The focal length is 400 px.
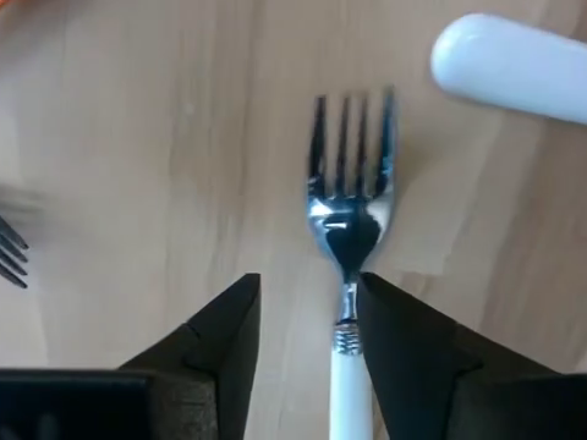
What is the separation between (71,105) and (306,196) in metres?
0.069

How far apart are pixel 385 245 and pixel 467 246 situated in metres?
0.024

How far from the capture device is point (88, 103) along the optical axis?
10.5 cm

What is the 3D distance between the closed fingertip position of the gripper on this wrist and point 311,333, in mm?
30

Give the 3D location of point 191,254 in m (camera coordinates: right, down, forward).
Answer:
(-0.032, 0.011, 0.123)

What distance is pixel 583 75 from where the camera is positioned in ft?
0.310

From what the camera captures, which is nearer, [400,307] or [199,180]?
[400,307]

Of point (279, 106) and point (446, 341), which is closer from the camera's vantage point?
point (446, 341)

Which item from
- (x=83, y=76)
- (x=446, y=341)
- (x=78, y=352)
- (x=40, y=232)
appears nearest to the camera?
(x=446, y=341)

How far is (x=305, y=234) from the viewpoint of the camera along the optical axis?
0.118m

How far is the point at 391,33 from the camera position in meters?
0.095

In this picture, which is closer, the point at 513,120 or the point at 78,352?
the point at 513,120

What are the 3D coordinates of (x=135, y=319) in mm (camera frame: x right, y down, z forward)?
(-55, 35, 135)

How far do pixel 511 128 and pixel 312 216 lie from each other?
0.185 feet

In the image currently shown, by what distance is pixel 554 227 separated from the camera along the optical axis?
0.114 metres

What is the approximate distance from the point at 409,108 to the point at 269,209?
4.6cm

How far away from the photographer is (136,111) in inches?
4.14

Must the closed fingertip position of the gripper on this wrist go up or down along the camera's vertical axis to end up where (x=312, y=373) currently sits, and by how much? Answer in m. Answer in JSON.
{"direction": "down", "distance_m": 0.035}

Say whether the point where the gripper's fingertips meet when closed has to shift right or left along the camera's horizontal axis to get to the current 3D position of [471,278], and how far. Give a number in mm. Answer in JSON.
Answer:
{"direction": "right", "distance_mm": 48}

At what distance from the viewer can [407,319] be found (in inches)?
3.03

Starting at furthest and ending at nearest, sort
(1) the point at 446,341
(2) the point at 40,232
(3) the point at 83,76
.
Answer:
(2) the point at 40,232 > (3) the point at 83,76 > (1) the point at 446,341

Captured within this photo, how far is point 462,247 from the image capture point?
11.8cm

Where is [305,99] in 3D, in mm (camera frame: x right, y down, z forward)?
(3, -31, 102)

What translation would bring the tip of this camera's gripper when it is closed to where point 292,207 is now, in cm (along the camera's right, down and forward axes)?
(-0.6, -2.4, 0.5)

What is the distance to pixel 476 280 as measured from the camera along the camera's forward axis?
0.123 metres

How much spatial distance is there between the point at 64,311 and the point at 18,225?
3.4 centimetres

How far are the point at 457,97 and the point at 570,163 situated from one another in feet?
0.118
